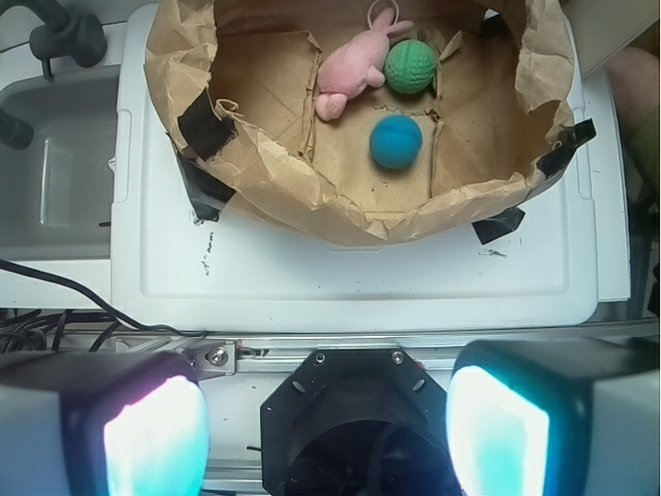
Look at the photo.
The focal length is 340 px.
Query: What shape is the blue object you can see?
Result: The blue object is round, like a ball.
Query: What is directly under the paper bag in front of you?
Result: A white plastic lid or board.
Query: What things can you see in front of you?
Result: I can see an open paper bag holding a pink plush toy and two balls, with black tape on the bag, a grey sink with a dark faucet, and some black cables.
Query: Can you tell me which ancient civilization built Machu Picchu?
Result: Machu Picchu was built by the Inca in the 15th century.
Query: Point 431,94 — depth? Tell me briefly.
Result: The camera sees point 431,94 at a depth of 28.7 cm.
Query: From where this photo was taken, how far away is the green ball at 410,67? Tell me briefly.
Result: The green ball at 410,67 sits 25.4 cm from the camera.
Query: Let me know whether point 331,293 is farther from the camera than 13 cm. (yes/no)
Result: Yes
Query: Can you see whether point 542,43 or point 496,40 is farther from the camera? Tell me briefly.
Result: In this photo, of point 542,43 and point 496,40, the more distant one is point 496,40.
